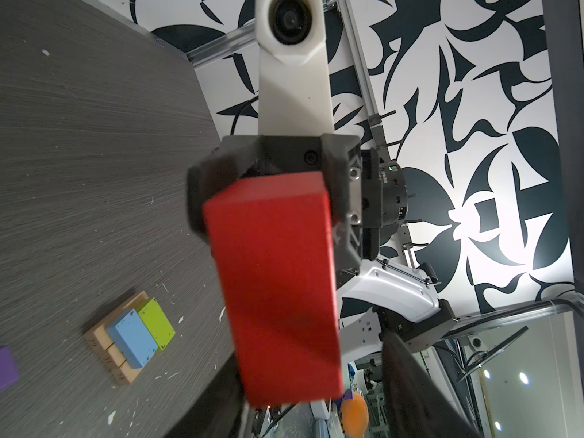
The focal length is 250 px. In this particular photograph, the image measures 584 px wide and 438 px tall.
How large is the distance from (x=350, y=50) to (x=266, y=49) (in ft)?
2.219

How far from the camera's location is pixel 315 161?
133 mm

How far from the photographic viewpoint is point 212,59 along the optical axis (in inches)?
28.64

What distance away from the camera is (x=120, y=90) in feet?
1.439

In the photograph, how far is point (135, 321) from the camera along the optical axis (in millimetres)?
325

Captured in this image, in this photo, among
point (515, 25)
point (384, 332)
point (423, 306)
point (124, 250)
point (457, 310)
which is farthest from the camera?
point (457, 310)

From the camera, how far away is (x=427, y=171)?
69.7 centimetres

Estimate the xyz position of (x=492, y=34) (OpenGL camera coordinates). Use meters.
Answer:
(0.537, 0.462, -0.578)

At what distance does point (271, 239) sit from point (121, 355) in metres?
0.352

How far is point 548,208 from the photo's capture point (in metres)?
0.655

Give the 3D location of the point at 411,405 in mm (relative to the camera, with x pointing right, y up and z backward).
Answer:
(32, -46, -64)

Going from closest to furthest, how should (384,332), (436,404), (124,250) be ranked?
(436,404) < (384,332) < (124,250)

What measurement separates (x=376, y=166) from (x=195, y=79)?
2.337 ft

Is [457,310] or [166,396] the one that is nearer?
[166,396]

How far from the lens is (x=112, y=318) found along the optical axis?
32.1 cm

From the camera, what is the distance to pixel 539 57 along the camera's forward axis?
22.38 inches

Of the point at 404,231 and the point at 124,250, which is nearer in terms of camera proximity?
the point at 124,250

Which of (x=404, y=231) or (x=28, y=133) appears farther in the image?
(x=404, y=231)

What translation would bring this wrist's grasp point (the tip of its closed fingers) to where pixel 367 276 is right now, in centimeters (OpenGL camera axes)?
(7.6, -1.3, -17.5)

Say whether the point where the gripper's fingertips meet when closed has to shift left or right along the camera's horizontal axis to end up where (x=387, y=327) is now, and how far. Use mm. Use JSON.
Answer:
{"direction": "right", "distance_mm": 122}

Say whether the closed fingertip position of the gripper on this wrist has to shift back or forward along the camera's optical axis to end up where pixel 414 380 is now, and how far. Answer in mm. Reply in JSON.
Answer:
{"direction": "back", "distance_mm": 29}

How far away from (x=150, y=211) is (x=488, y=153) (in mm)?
855

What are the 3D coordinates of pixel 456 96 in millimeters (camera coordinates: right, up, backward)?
(465, 325, -633)

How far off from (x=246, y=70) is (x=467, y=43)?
2.043 ft

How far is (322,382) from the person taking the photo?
7.1 cm

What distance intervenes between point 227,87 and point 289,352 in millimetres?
818

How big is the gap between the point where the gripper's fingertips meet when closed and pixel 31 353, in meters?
0.307
